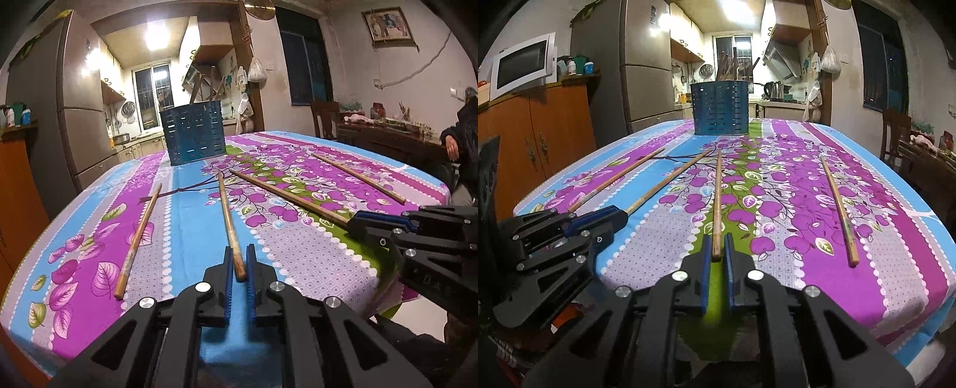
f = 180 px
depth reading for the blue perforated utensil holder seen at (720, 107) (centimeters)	41.5
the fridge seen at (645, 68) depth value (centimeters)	88.4
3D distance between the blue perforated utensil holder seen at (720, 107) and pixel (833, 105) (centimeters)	134.9
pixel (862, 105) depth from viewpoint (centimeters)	110.8
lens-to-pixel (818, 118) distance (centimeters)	133.2
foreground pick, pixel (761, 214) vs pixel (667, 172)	pixel (761, 214)
